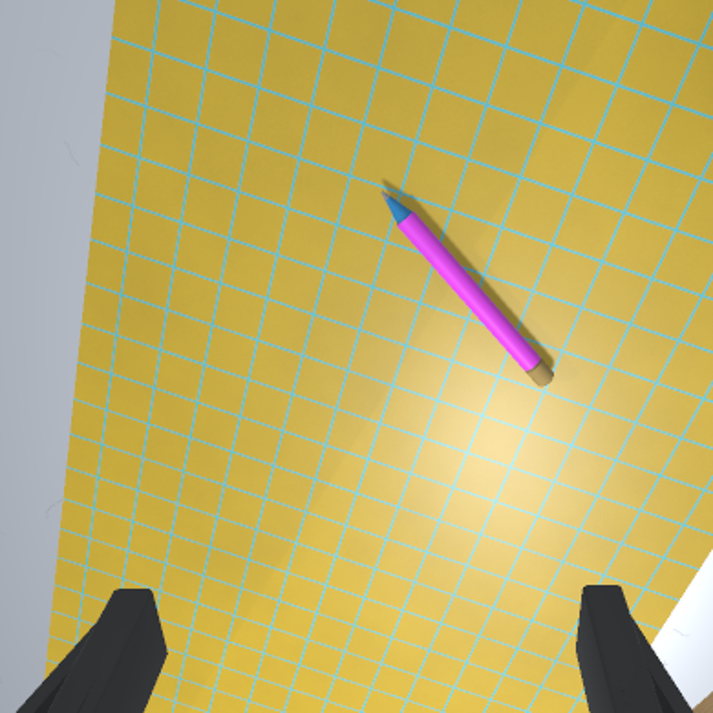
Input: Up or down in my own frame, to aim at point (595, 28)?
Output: up
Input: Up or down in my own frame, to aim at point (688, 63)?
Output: up
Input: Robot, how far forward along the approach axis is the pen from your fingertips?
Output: 134 mm
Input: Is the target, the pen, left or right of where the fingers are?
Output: right
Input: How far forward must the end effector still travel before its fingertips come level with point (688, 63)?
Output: 136 mm
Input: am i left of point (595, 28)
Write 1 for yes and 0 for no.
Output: 1
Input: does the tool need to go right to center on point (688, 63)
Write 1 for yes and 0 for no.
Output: 1
